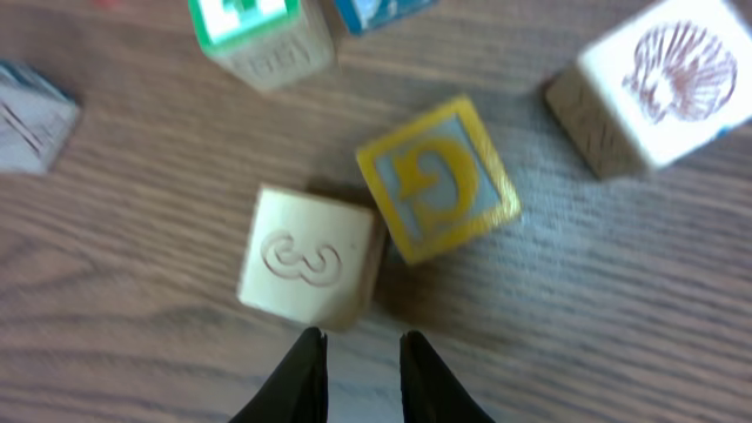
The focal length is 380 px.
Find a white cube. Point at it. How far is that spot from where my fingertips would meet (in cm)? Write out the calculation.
Where the fingertips would meet: pixel (371, 349), depth ≈ 9.5 cm
White cube: pixel (38, 111), depth ≈ 12.9 cm
Ahead = object depth − fingertip depth = 12.9 − 9.5 = 3.4 cm
Right of the fingertips ≈ -11.4 cm
Down from the fingertips ≈ -6.9 cm
Distance = √(ahead² + right² + down²) = √(3.4² + (-11.4)² + (-6.9)²) = 13.8 cm
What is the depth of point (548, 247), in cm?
11.1
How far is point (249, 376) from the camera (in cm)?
12.8
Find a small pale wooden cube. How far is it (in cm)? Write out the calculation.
Location: (317, 236)
Opposite edges: (299, 321), (325, 199)
Span in the image = √((325 − 299)² + (321 − 199)²) = 125 px
True span ≈ 3.1 cm
Distance from the camera = focal length × true span ÷ span in the image = 380 × 3.1 ÷ 125 = 9.4 cm
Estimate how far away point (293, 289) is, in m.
0.094
